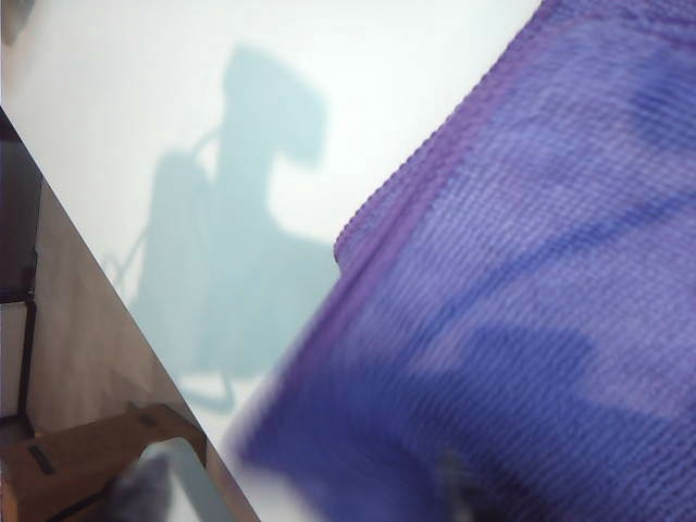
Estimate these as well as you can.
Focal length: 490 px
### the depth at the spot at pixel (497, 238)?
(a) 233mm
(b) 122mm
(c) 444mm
b

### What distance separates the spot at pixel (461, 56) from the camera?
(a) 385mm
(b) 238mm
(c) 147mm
c

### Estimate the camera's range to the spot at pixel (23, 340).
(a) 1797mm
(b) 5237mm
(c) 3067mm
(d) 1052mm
c

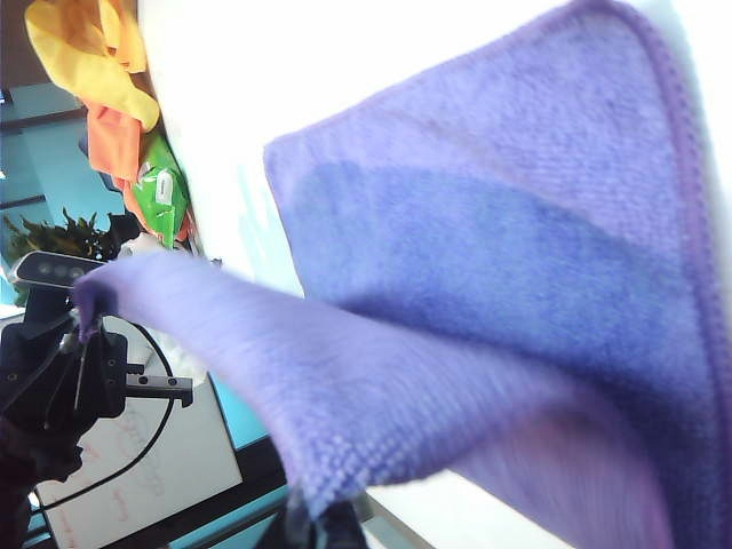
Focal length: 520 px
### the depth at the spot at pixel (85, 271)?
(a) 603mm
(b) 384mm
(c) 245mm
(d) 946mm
b

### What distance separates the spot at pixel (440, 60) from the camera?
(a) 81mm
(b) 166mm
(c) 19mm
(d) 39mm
b

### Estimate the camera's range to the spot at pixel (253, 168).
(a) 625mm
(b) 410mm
b

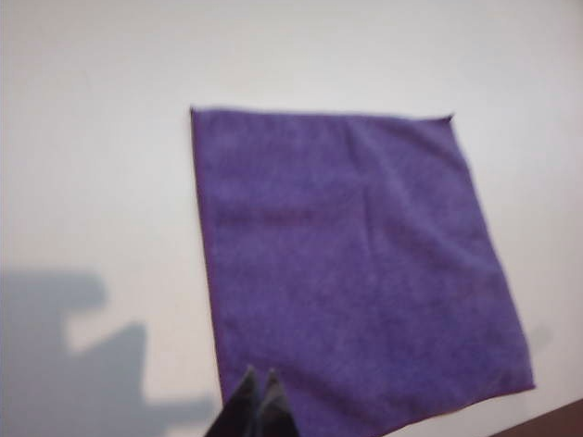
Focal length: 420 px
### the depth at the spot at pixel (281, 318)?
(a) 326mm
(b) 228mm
a

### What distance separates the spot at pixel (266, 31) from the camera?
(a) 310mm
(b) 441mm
b

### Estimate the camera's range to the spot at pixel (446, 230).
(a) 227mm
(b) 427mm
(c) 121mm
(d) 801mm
b

